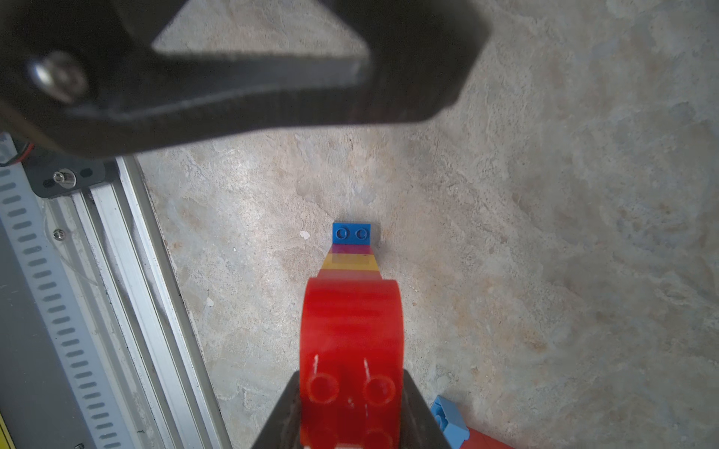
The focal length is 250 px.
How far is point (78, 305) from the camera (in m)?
0.243
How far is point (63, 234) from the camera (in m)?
0.232
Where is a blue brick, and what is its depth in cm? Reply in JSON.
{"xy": [348, 232], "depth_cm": 21.6}
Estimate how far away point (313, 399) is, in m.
0.073
